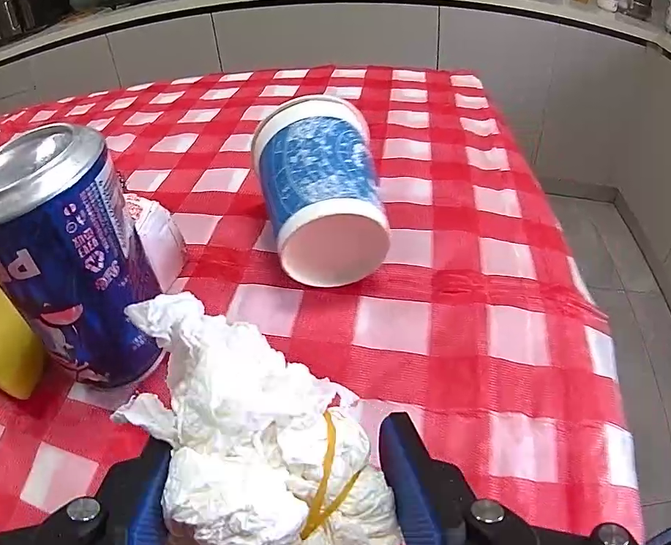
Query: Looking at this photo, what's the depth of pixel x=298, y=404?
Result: 10.2 centimeters
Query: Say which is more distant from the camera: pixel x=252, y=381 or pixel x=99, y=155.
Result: pixel x=99, y=155
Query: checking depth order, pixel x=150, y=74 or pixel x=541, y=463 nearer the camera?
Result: pixel x=541, y=463
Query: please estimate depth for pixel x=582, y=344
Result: 20.2 centimeters
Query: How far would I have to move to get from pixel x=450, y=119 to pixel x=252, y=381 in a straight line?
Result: 33.9 centimeters
